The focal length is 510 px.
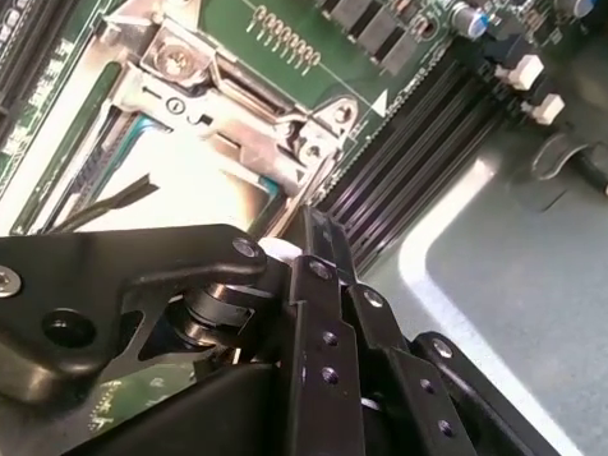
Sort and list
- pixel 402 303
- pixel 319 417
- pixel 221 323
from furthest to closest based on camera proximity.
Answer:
pixel 402 303
pixel 221 323
pixel 319 417

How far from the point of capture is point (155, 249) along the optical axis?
3.69 inches

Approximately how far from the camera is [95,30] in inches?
4.18

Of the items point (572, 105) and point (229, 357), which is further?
point (572, 105)

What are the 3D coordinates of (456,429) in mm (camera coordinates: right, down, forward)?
(25, 33, 81)

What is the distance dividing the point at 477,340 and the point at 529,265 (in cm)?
3.0

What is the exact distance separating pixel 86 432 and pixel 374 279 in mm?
145

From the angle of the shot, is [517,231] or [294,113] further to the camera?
[517,231]

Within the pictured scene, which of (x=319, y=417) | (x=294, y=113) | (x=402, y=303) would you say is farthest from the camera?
(x=402, y=303)

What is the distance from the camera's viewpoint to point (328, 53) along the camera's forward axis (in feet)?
0.437

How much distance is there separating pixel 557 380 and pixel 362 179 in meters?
0.085

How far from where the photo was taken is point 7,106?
0.107 meters

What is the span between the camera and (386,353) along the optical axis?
0.313 feet

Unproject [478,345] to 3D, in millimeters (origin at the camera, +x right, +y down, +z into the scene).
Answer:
(58, 39, 167)

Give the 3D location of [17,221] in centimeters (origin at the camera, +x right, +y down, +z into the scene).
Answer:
(-7.1, -0.2, 12.3)

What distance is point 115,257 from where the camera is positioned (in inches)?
3.39

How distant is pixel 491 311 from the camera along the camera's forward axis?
170 millimetres

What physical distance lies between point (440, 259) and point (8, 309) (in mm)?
153

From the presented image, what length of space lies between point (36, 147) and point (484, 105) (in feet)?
0.423

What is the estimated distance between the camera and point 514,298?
0.545ft

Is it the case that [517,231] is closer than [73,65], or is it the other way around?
[73,65]

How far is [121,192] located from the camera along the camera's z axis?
0.125 metres
